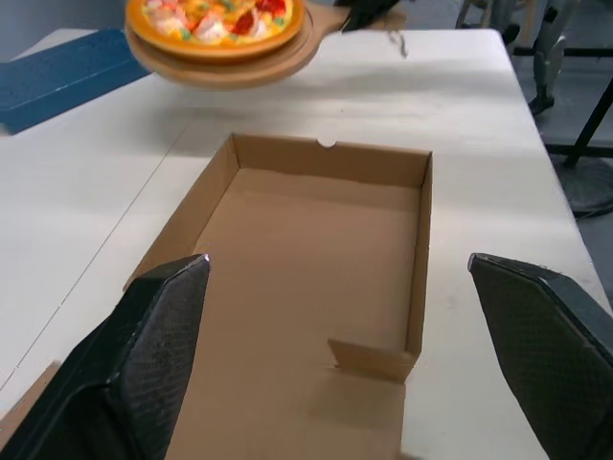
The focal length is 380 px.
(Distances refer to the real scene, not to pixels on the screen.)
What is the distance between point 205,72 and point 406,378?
11.78 inches

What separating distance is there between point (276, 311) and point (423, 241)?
123 mm

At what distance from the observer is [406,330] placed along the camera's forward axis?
26.0 centimetres

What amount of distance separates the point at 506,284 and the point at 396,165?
0.27 meters

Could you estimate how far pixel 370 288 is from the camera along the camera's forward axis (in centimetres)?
28.5

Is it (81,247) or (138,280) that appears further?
(81,247)

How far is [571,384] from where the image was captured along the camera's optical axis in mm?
63

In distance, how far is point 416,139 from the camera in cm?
42.5

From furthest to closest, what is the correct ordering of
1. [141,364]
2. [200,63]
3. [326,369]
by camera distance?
1. [200,63]
2. [326,369]
3. [141,364]

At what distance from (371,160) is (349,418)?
0.21 metres

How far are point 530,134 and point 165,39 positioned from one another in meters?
0.39

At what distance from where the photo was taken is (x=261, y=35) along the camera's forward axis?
13.70 inches

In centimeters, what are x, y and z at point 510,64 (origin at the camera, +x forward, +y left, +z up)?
(54.0, -28.9, 23.4)

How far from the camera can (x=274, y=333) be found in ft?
0.87

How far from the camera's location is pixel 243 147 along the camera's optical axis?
1.233 ft

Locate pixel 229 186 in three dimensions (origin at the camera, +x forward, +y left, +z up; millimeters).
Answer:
(381, 78, 42)

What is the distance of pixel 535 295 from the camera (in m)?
0.07

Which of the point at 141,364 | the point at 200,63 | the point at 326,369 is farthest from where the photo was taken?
the point at 200,63

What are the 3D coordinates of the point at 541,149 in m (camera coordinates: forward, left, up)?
(0.408, -0.253, 0.086)

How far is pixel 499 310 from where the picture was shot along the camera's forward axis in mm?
87

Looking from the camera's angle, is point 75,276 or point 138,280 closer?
point 138,280

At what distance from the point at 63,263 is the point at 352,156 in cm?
27.5

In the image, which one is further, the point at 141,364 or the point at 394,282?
the point at 394,282
